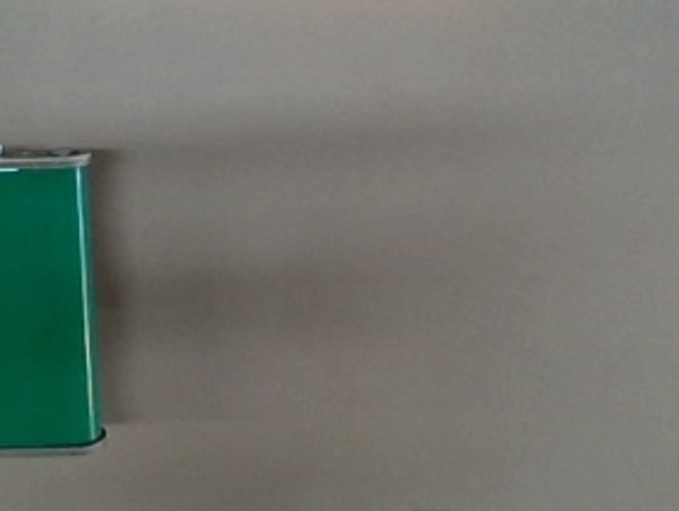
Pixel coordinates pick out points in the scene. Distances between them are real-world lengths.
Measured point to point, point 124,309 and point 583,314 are 27.3 centimeters apart.
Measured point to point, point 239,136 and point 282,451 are 19.8 centimeters apart.
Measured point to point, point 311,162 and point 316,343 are 11.0 centimeters apart.
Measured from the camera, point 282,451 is 58.1 centimeters away.
